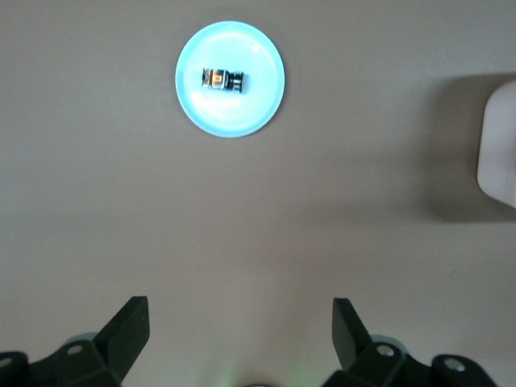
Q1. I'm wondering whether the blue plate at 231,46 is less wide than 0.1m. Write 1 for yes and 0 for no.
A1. 0

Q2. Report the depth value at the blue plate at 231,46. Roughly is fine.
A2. Looks like 0.52m.

